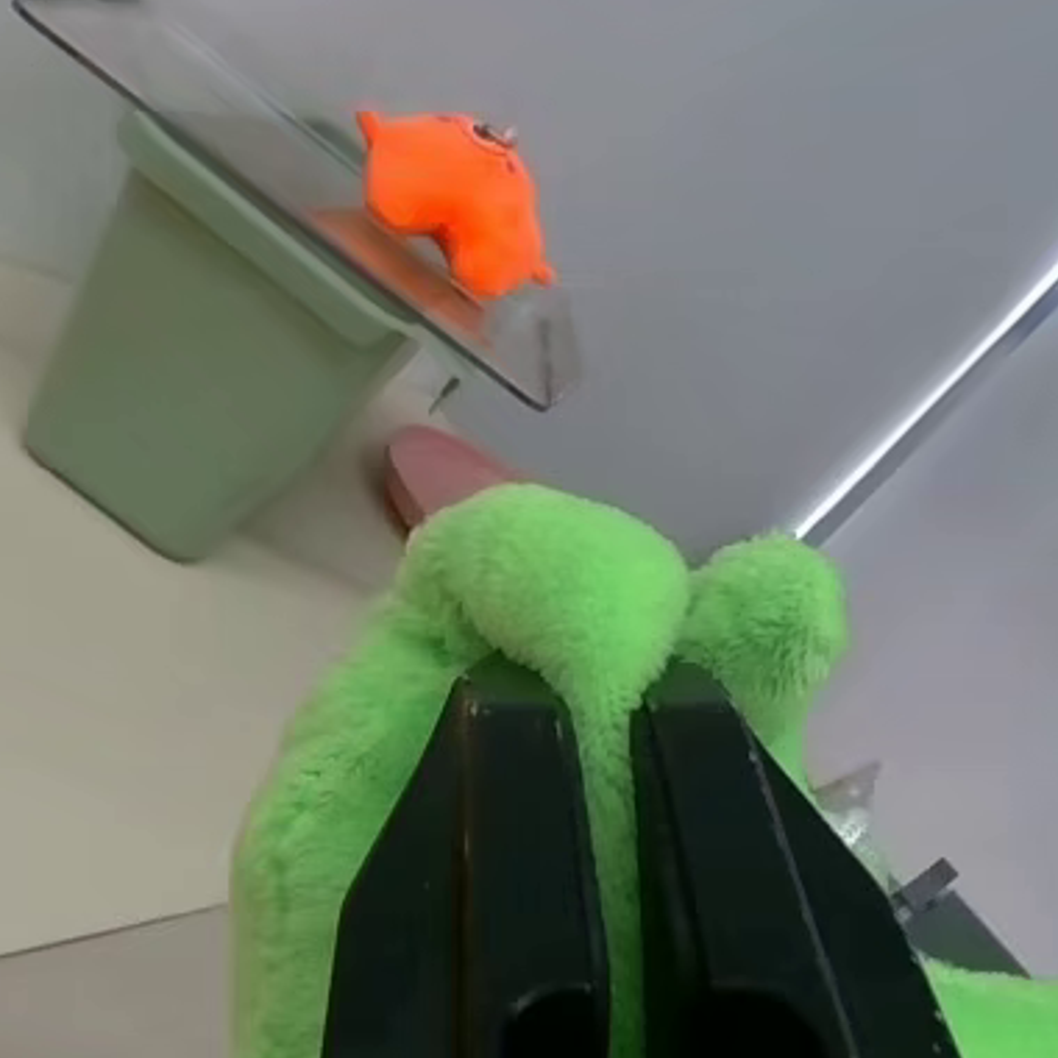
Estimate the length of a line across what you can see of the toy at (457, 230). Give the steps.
Real span: about 8.8 cm
Edge pixels: (433, 116), (471, 293)
Span in pixels = sqrt((471 - 433)^2 + (293 - 116)^2) = 181 px
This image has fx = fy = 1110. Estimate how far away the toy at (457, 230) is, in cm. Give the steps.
Distance from the camera = focal length * real span / span in pixels = 1110 * 8.8 / 181 = 54.0 cm
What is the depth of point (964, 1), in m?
0.808
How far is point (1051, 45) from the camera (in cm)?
88.6
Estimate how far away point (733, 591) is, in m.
0.098
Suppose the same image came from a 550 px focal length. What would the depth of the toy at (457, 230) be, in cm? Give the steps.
Distance from the camera = focal length * real span / span in pixels = 550 * 8.8 / 181 = 26.7 cm
